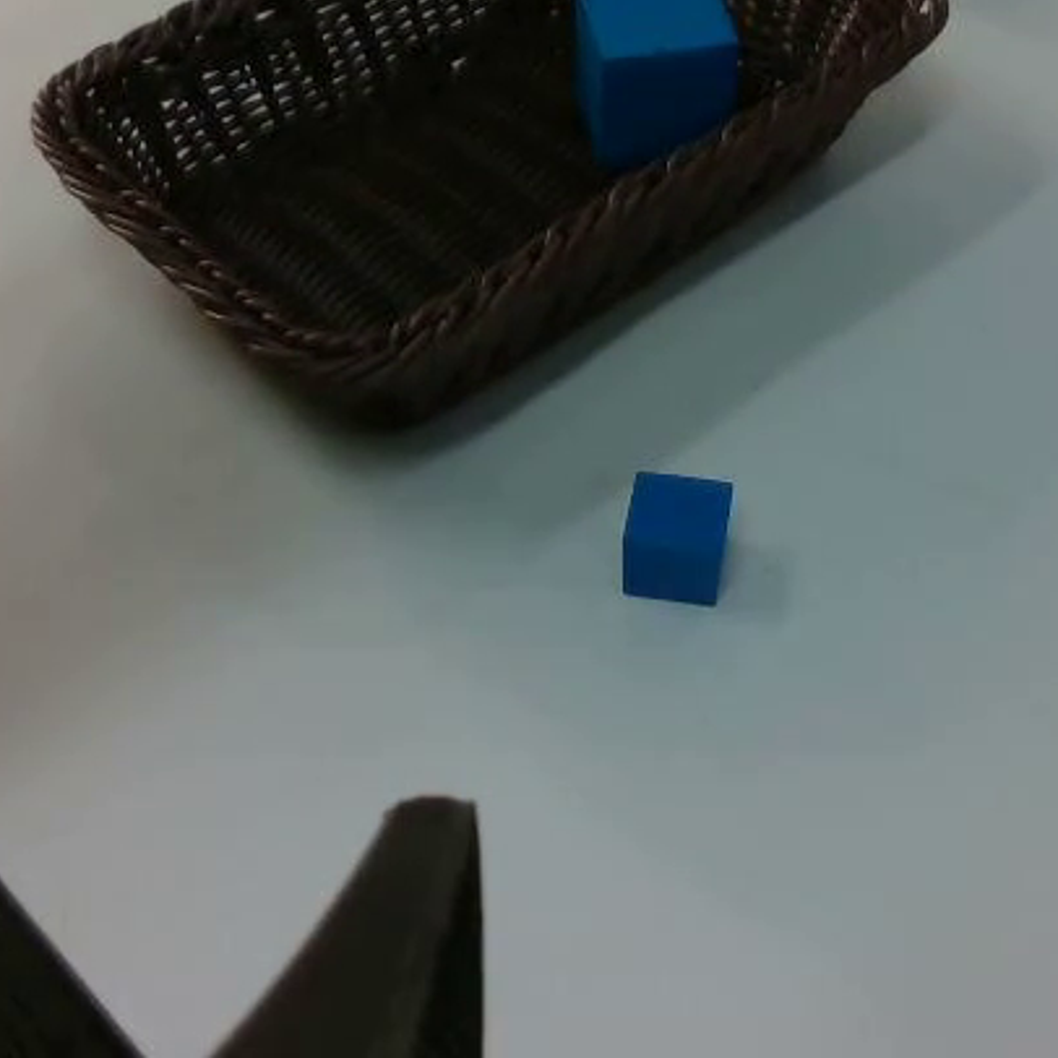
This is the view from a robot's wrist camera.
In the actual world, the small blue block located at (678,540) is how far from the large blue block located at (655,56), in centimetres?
18.9 centimetres

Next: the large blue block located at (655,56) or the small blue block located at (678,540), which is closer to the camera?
The small blue block

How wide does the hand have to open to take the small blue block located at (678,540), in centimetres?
3.0 centimetres

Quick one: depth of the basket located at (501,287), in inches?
18.9 inches

